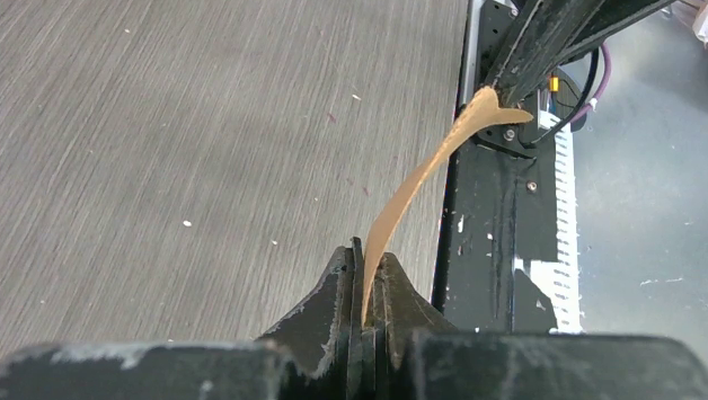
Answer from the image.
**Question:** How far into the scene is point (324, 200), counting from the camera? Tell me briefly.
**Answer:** From where the picture was taken, point (324, 200) is about 0.387 metres away.

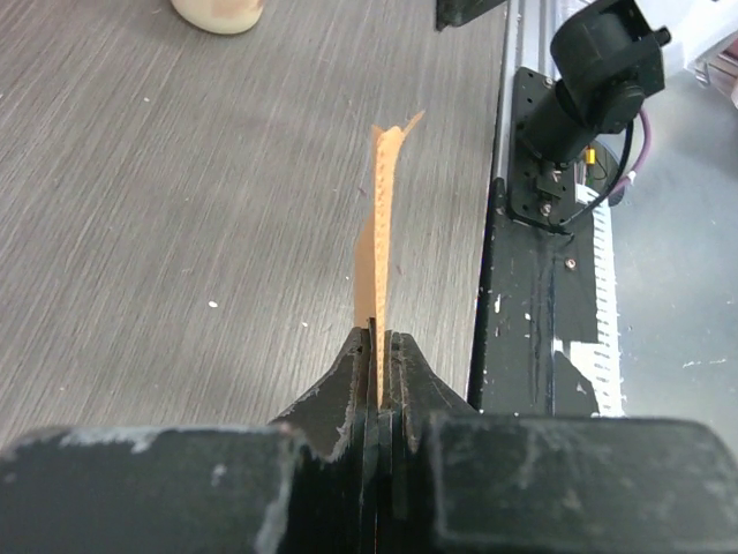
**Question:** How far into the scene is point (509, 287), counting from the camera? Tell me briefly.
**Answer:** From where the picture was taken, point (509, 287) is about 0.415 metres away.

